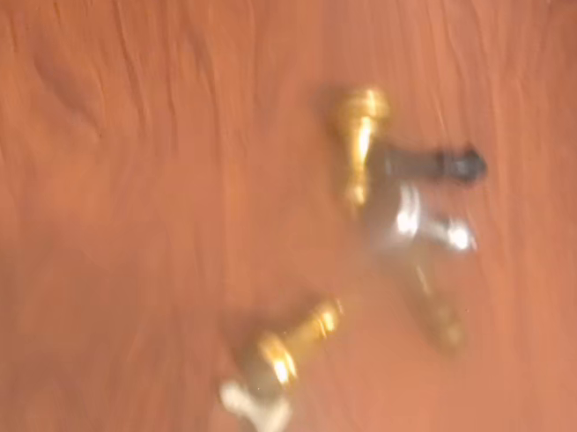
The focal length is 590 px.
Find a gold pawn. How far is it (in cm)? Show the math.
Pixel: (282, 351)
Edges: (251, 392), (324, 300)
Span in pixels = sqrt((324 - 251)**2 + (392 - 300)**2) = 117 px
Actual span ~ 4.2 cm
Distance from the camera = focal length * actual span / span in pixels = 590 * 4.2 / 117 = 21.2 cm
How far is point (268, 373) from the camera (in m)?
0.199
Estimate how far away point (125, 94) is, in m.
0.228
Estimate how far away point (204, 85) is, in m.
0.234
